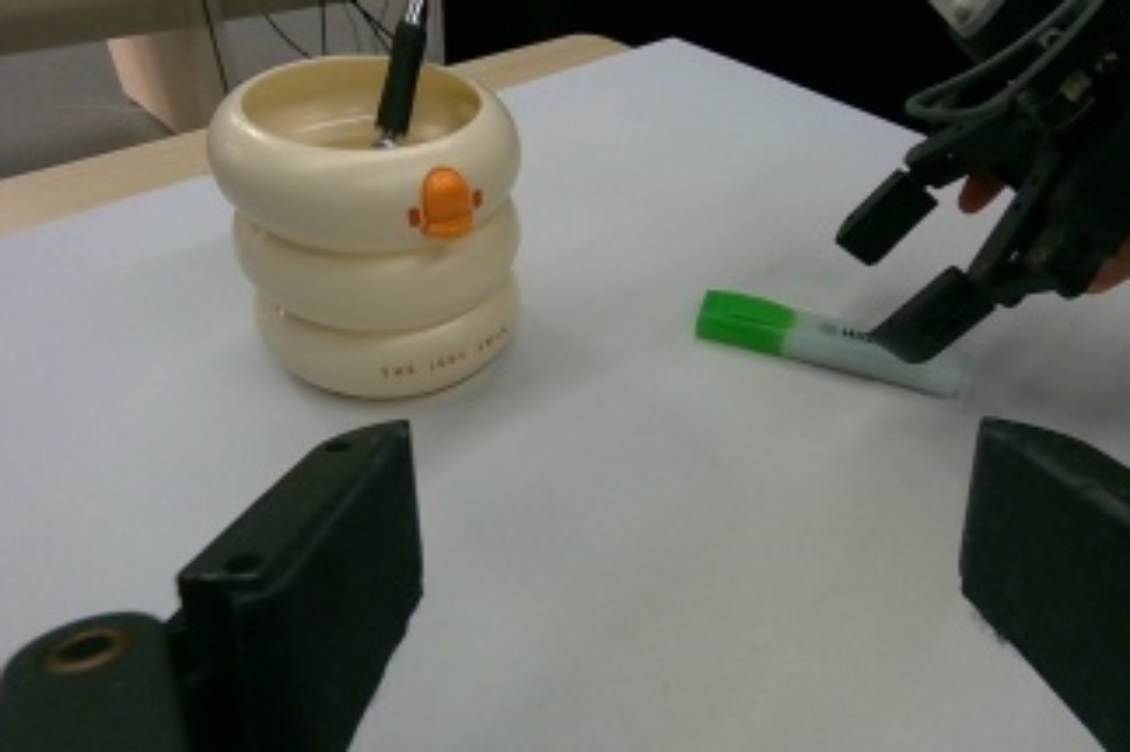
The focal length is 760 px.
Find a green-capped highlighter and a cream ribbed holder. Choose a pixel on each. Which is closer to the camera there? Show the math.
Green-capped highlighter: pixel (743, 320), depth ≈ 33.1 cm
Cream ribbed holder: pixel (372, 225), depth ≈ 23.4 cm
Depths: 23.4 < 33.1
Answer: cream ribbed holder
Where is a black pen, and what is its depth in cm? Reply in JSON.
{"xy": [407, 40], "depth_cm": 25.8}
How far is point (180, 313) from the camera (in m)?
0.32
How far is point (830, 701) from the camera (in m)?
0.22
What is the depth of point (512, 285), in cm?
30.1
